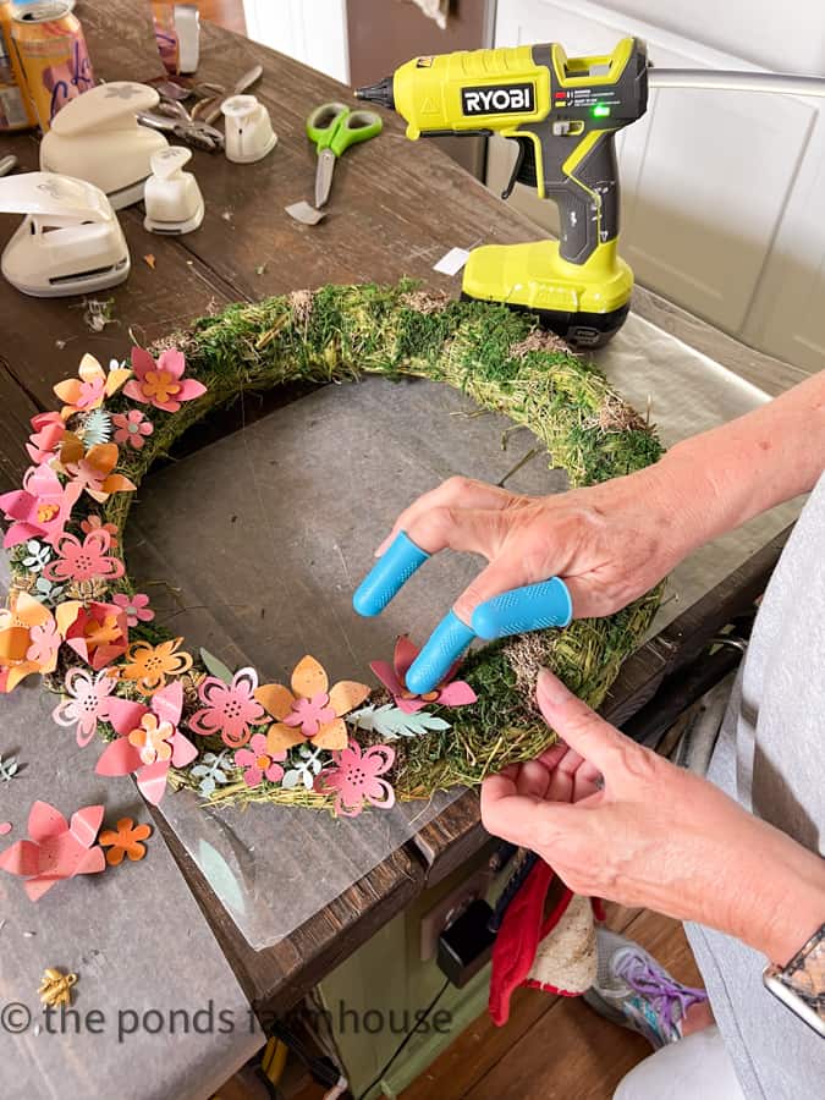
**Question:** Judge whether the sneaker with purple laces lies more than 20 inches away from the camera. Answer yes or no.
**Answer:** yes

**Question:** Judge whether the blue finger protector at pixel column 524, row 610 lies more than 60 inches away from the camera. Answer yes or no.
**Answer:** no

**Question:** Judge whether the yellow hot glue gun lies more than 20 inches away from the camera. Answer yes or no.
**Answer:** yes

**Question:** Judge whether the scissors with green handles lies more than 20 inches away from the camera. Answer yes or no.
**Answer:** yes

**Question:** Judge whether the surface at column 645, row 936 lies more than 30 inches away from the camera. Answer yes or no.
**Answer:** yes

